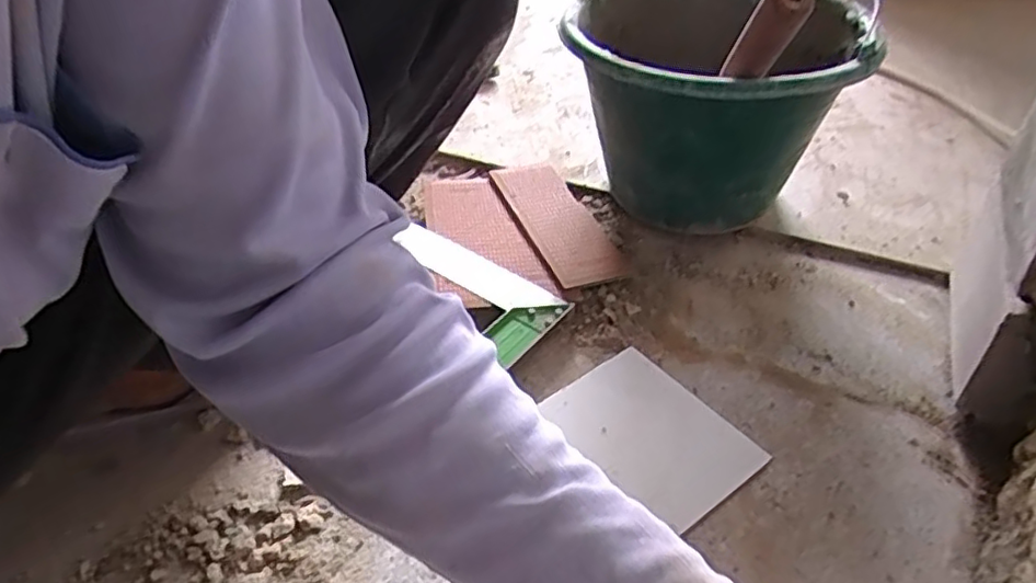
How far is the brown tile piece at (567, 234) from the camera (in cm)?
68.1
